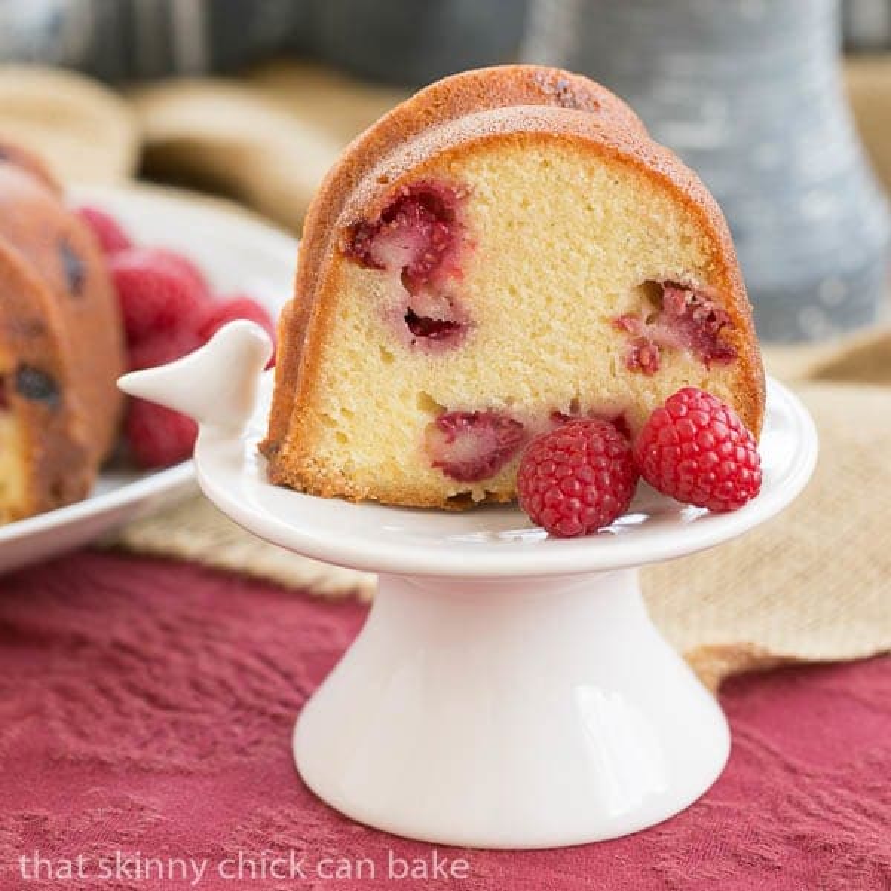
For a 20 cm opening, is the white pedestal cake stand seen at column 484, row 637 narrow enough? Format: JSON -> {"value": true}
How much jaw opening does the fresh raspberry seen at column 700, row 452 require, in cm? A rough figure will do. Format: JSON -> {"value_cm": 2}
